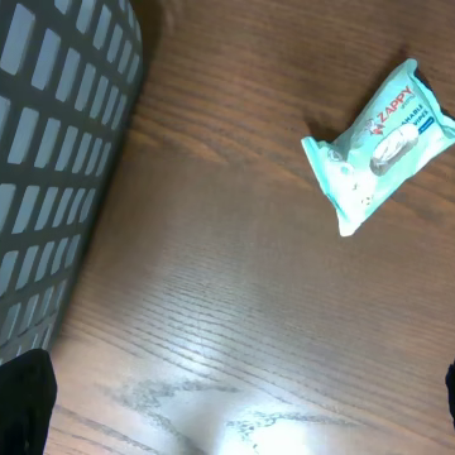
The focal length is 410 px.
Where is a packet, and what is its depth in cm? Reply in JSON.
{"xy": [402, 132], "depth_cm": 29.7}
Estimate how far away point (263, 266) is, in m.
0.347
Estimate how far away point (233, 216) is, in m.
0.348
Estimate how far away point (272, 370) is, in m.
0.350
